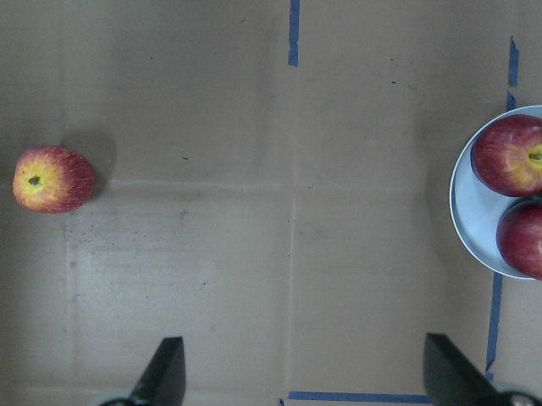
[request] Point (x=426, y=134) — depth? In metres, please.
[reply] 0.42 m.
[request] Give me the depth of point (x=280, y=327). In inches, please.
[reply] 18 in.
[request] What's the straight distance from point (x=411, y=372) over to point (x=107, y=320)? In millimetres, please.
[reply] 351 mm.
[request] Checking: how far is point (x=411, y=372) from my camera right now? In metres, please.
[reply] 0.45 m.
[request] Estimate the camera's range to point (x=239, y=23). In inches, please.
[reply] 16 in.
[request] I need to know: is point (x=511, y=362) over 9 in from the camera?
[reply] Yes.
